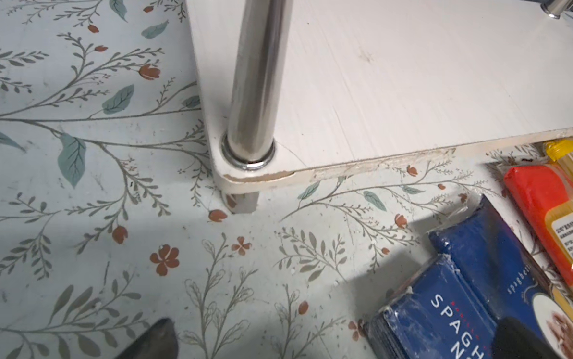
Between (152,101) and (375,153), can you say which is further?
(152,101)

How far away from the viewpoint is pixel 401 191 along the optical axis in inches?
10.87

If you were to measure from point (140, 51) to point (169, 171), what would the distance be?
116 millimetres

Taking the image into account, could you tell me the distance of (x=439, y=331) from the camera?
7.28 inches

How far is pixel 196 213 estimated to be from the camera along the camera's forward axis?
9.25 inches

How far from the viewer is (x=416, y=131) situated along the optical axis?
22.3cm

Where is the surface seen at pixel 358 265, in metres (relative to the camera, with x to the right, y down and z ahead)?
(0.054, 0.058, 0.238)

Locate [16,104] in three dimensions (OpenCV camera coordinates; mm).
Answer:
(-182, -50, 249)

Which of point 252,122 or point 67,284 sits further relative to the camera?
point 67,284

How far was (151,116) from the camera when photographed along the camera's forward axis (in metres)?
0.264

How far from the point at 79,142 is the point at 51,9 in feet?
0.438

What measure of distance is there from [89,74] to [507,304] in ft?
1.147

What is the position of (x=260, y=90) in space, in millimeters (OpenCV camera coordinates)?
(-10, -36, 138)

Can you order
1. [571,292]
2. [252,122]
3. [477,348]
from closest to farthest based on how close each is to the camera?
[252,122], [477,348], [571,292]

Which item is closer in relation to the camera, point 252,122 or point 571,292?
point 252,122

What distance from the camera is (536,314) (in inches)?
8.48

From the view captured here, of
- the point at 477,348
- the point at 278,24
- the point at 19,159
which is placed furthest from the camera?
the point at 19,159

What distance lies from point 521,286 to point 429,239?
7.3cm

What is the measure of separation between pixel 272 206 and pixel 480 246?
160 mm

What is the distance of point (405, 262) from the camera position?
9.68 inches

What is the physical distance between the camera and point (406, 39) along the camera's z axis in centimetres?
27.7

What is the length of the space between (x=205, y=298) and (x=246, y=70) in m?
0.138

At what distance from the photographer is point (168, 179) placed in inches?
9.55
